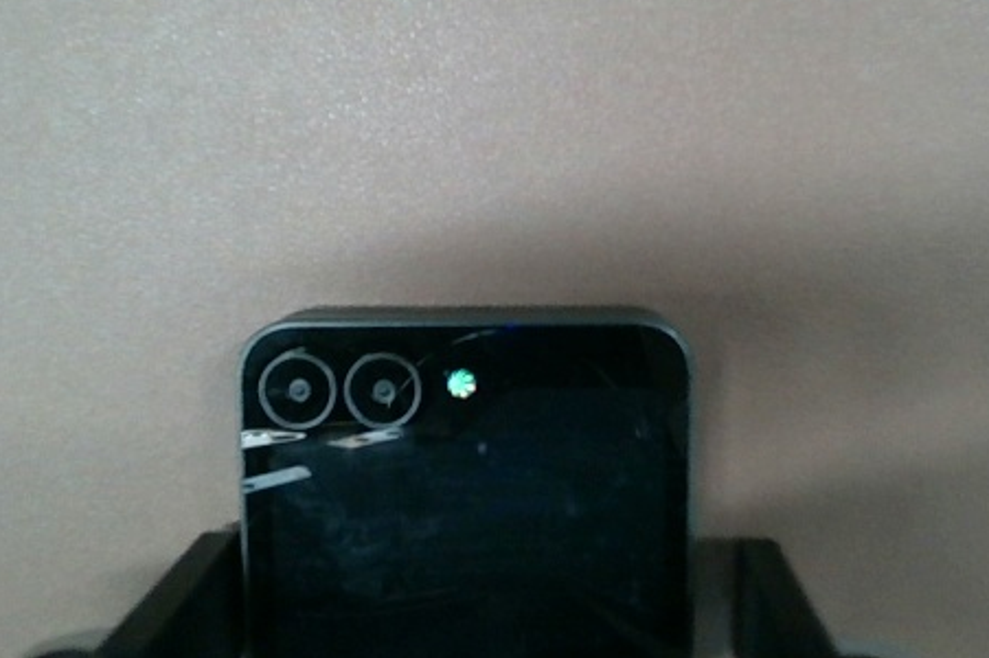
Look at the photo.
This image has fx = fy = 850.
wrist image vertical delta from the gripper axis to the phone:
up by 3 centimetres
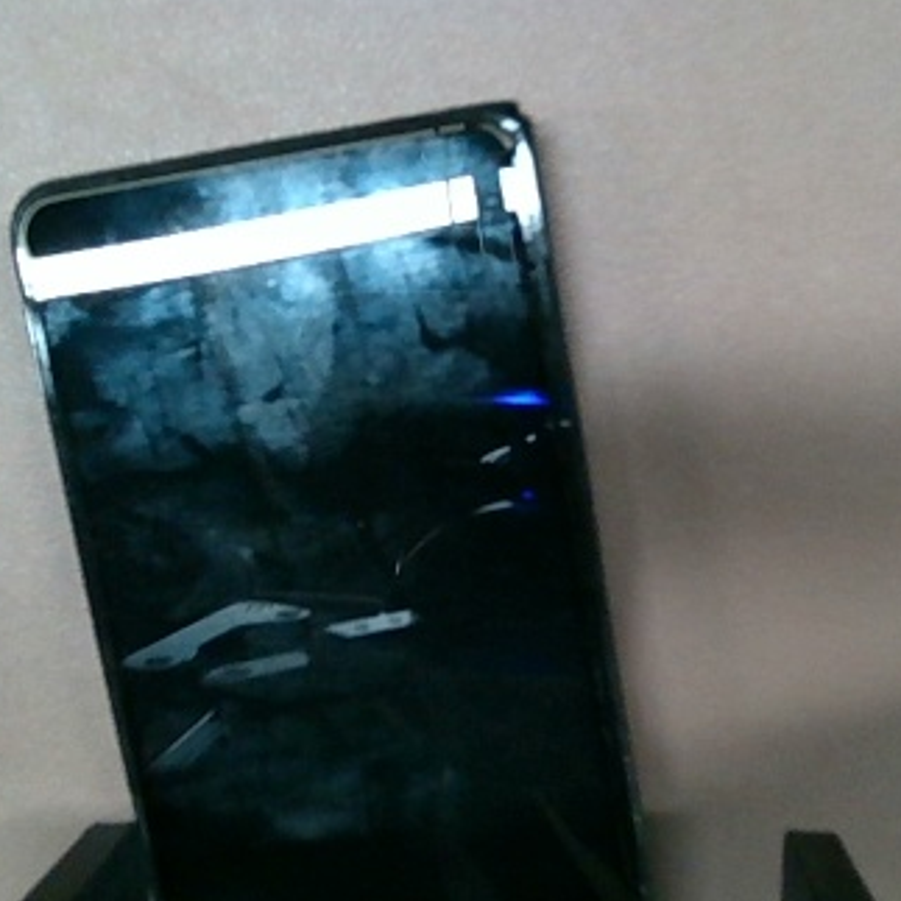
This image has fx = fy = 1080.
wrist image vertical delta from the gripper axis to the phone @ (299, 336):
up by 8 centimetres
